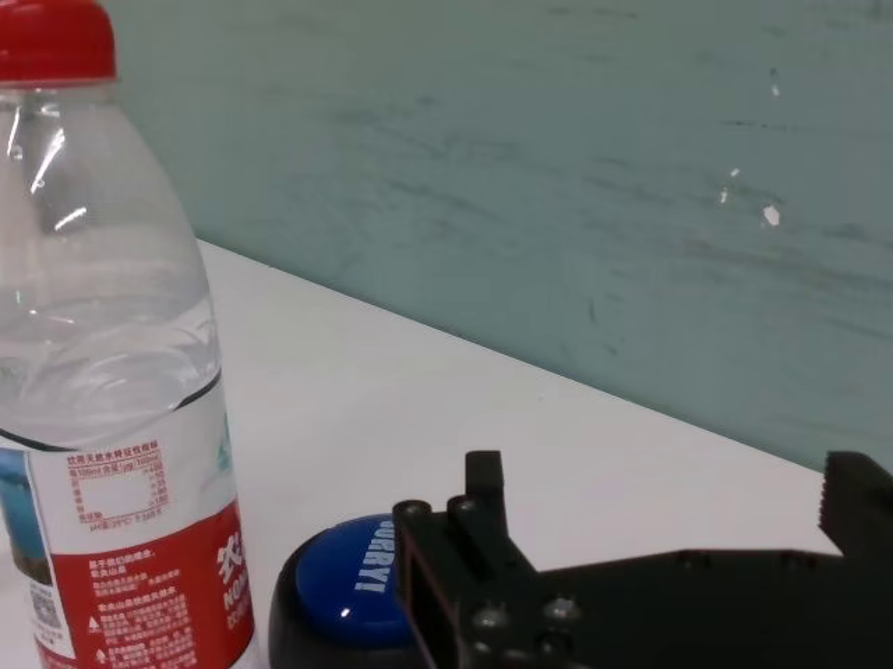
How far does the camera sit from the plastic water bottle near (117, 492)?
Measured from the camera, the plastic water bottle near (117, 492) is 0.219 m away.

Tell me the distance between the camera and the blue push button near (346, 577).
The estimated depth of the blue push button near (346, 577) from the camera is 0.294 m.

